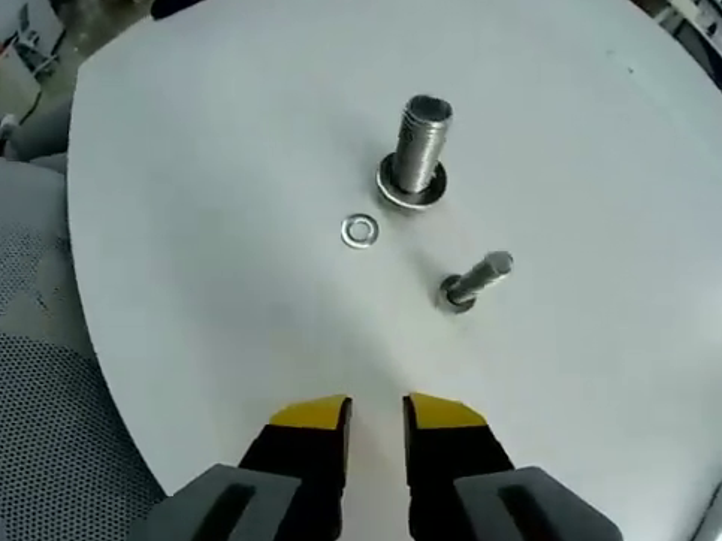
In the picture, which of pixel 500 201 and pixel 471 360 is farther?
pixel 500 201

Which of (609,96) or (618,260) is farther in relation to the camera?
(609,96)

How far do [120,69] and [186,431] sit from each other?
0.373 m

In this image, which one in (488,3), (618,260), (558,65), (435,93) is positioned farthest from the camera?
(488,3)

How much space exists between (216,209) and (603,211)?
253 mm

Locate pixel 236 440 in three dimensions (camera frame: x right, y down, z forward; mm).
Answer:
(-63, 87, 135)

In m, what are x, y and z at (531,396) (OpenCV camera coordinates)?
(0.089, 0.067, 0.140)

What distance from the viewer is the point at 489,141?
0.601ft

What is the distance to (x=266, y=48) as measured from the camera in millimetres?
214

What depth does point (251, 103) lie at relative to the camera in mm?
193

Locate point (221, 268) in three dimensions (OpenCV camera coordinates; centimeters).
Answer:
(-7.5, -0.1, 16.0)

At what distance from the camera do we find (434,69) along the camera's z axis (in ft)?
0.665

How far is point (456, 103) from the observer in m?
0.192

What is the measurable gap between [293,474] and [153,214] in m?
0.180

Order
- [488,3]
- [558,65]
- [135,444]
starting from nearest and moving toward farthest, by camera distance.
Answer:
[135,444] < [558,65] < [488,3]

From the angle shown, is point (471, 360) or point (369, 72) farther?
point (369, 72)

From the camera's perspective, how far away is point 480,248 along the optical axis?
162mm

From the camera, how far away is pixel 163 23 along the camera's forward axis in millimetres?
251

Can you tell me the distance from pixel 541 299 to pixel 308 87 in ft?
0.675

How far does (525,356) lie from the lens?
0.146 metres

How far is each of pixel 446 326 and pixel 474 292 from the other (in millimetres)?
34

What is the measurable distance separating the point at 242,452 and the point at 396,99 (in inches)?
9.17

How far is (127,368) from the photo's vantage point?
0.470 ft
